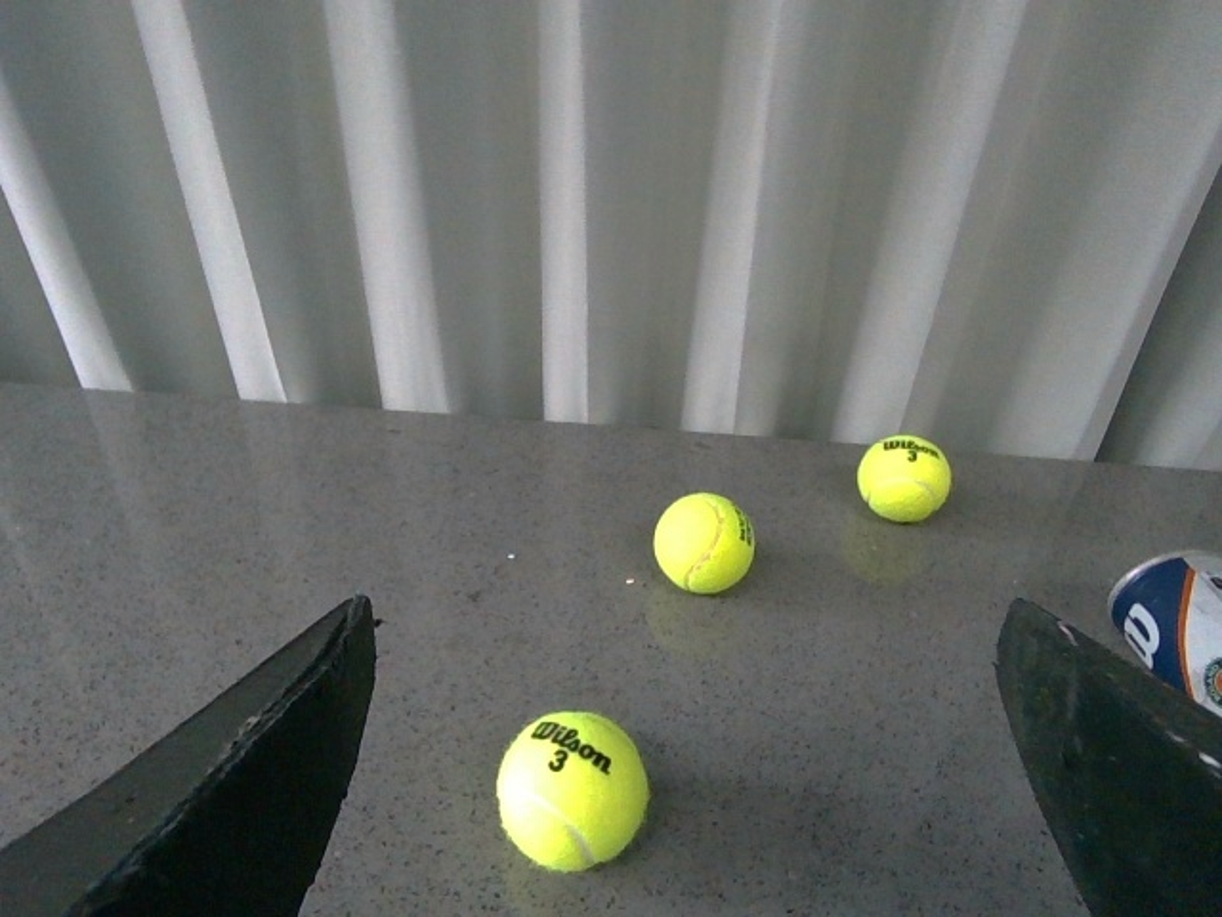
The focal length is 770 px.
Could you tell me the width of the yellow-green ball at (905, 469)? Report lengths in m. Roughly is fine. 0.07
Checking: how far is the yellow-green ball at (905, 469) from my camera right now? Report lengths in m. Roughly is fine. 0.58
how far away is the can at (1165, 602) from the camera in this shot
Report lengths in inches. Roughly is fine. 16
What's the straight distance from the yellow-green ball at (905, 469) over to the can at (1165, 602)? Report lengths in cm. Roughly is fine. 20
